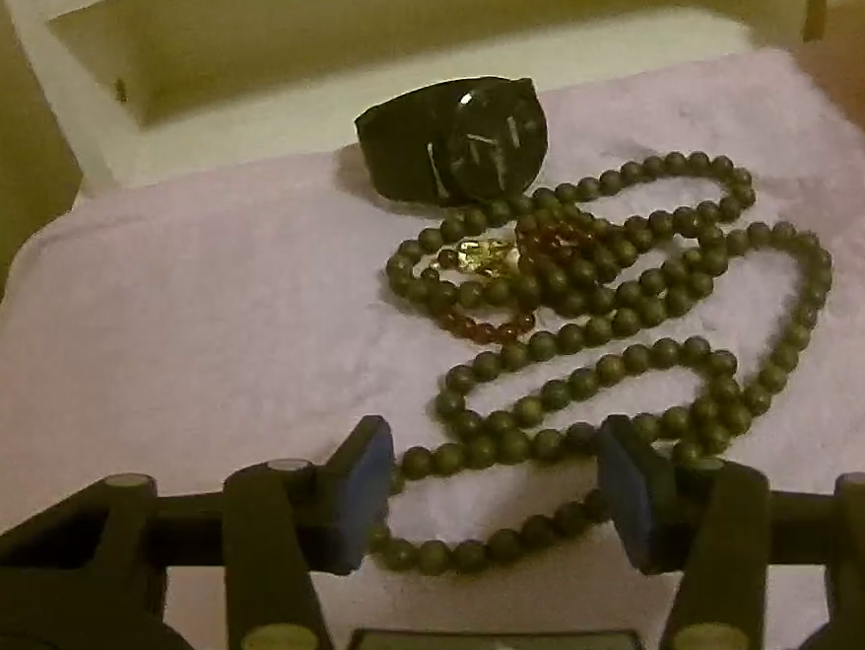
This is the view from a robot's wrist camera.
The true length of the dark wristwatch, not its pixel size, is 2.4 in.
